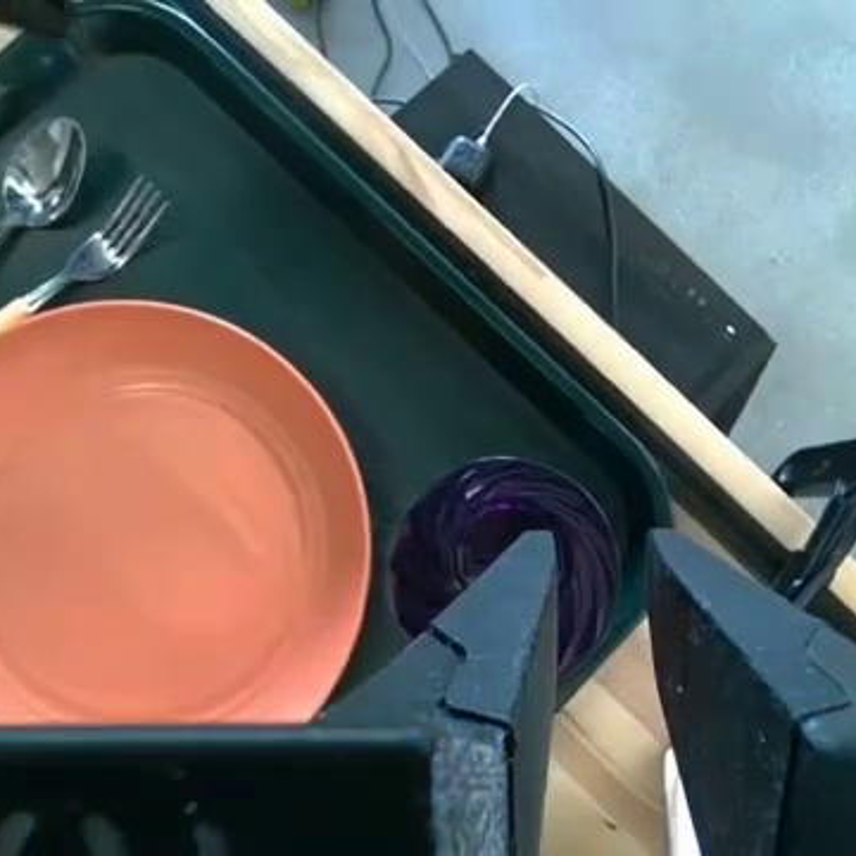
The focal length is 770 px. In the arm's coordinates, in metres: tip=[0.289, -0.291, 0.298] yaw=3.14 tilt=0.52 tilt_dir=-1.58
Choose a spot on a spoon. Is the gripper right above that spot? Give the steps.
Spoon: at (41, 177)
Spot straight below the gripper: (556, 554)
Error right in the picture ≈ -0.276 m
Error up in the picture ≈ 0.200 m
Picture right, in the arm's axes = (cos(yaw), sin(yaw)) = (cos(3.14), sin(3.14)) = (-1.000, 0.002)
Picture up, in the arm's axes = (-sin(yaw), cos(yaw)) = (-0.002, -1.000)
Move = error right * picture right + error up * picture up = -0.276 * (-1.000, 0.002) + 0.200 * (-0.002, -1.000) = (0.276, -0.201) m
Target = tip + move = (0.289, -0.291) + (0.276, -0.201) = (0.565, -0.492) m
Length of the move = sqrt(0.276^2 + (-0.201)^2) = 0.341 m
Lined up (within 0.02 m)? 0.341 >= 0.02, so no
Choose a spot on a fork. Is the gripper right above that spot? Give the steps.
Fork: at (117, 241)
Spot straight below the gripper: (556, 554)
Error right in the picture ≈ -0.239 m
Error up in the picture ≈ 0.169 m
Picture right, in the arm's axes = (cos(yaw), sin(yaw)) = (cos(3.14), sin(3.14)) = (-1.000, 0.002)
Picture up, in the arm's axes = (-sin(yaw), cos(yaw)) = (-0.002, -1.000)
Move = error right * picture right + error up * picture up = -0.239 * (-1.000, 0.002) + 0.169 * (-0.002, -1.000) = (0.239, -0.169) m
Target = tip + move = (0.289, -0.291) + (0.239, -0.169) = (0.528, -0.460) m
Length of the move = sqrt(0.239^2 + (-0.169)^2) = 0.293 m
Lined up (within 0.02 m)? 0.293 >= 0.02, so no
